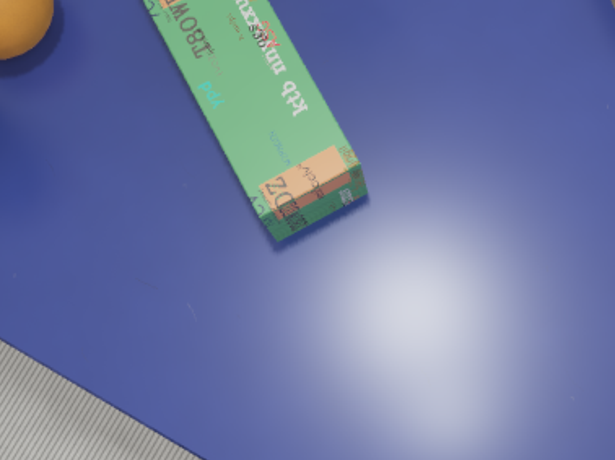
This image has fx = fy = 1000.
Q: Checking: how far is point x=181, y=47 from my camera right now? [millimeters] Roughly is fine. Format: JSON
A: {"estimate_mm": 623}
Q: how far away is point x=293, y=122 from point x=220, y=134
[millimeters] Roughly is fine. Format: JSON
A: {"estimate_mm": 45}
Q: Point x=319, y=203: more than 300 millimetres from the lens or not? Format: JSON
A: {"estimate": true}
